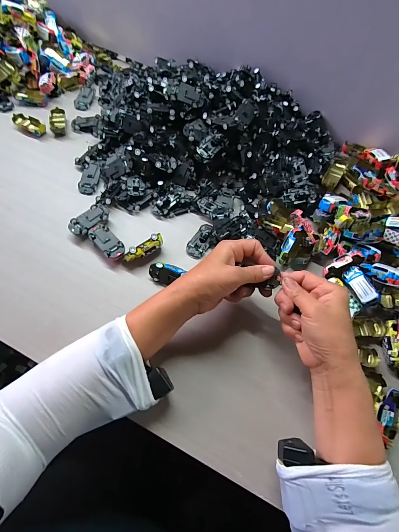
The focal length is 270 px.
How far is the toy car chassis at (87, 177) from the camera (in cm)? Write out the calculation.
Opposite edges: (95, 163), (84, 195)
Physical span ≈ 5.8 cm
Span in the image = √((95 − 84)² + (195 − 163)²) = 34 px
Depth = focal length × physical span ÷ span in the image = 270 × 5.8 ÷ 34 = 46.1 cm
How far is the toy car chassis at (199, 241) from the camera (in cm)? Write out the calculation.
Opposite edges: (212, 225), (189, 256)
Physical span ≈ 6.1 cm
Span in the image = √((212 − 189)² + (256 − 225)²) = 39 px
Depth = focal length × physical span ÷ span in the image = 270 × 6.1 ÷ 39 = 42.2 cm
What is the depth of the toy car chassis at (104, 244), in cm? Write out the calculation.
Opposite edges: (93, 227), (121, 257)
Physical span ≈ 6.3 cm
Span in the image = √((121 − 93)² + (257 − 227)²) = 41 px
Depth = focal length × physical span ÷ span in the image = 270 × 6.3 ÷ 41 = 41.5 cm
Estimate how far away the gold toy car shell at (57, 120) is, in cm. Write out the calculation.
Opposite edges: (57, 107), (56, 137)
Physical span ≈ 6.0 cm
Span in the image = √((57 − 56)² + (137 − 107)²) = 30 px
Depth = focal length × physical span ÷ span in the image = 270 × 6.0 ÷ 30 = 54.0 cm
